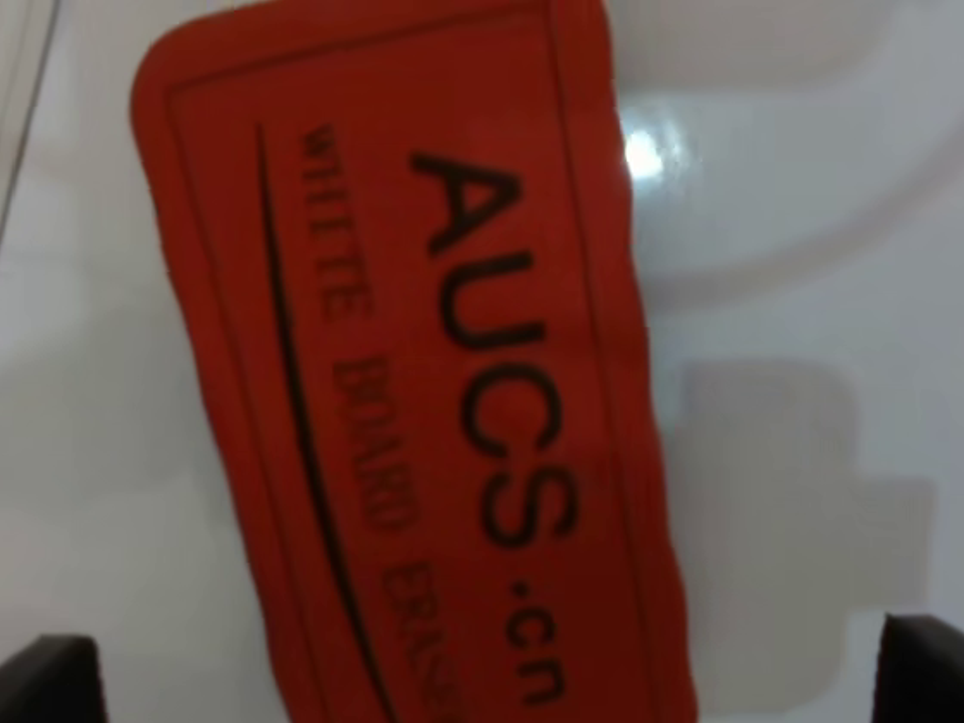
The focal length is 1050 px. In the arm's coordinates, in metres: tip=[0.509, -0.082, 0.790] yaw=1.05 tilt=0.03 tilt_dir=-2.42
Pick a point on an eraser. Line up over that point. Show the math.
Eraser: at (419, 393)
Where the gripper would land: (477, 597)
Gap right in the image ≈ -0.007 m
Gap up in the image ≈ 0.027 m
Image right, in the arm's axes = (cos(yaw), sin(yaw)) = (cos(1.05), sin(1.05)) = (0.498, 0.867)
Image up, in the arm's axes = (-sin(yaw), cos(yaw)) = (-0.867, 0.498)
Move = gap right · image right + gap up · image up = -0.007 · (0.498, 0.867) + 0.027 · (-0.867, 0.498) = (-0.027, 0.007) m
New position = tip + move = (0.509, -0.082) + (-0.027, 0.007) = (0.482, -0.075) m
Length of the move = √((-0.027)² + 0.007²) = 0.028 m
Lined up to begin with (within 0.02 m)? 0.028 ≥ 0.02, so no
